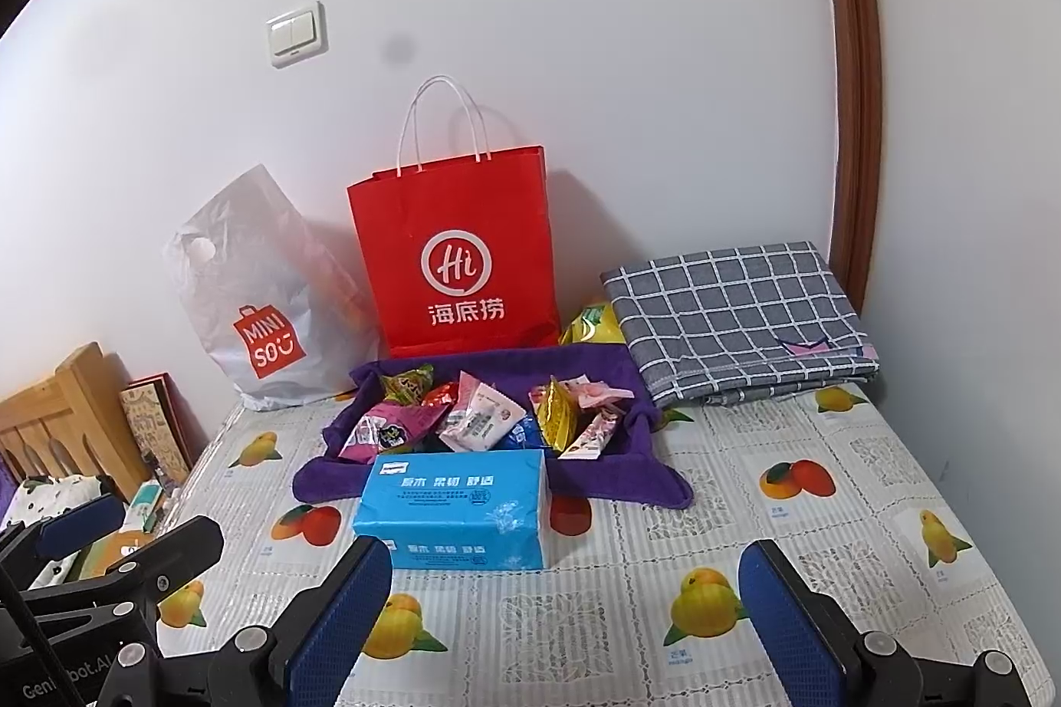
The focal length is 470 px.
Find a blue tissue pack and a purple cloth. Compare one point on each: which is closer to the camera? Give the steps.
Blue tissue pack: pixel (454, 510), depth ≈ 35.1 cm
Purple cloth: pixel (619, 479), depth ≈ 41.7 cm
Depths: 35.1 < 41.7
Closer to the camera: blue tissue pack
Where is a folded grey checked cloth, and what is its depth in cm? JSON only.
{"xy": [741, 322], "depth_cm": 58.5}
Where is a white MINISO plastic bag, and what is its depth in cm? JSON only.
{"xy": [266, 307], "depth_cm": 49.0}
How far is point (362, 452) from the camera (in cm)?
44.7
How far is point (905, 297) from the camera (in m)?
0.548
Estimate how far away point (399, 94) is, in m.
0.500
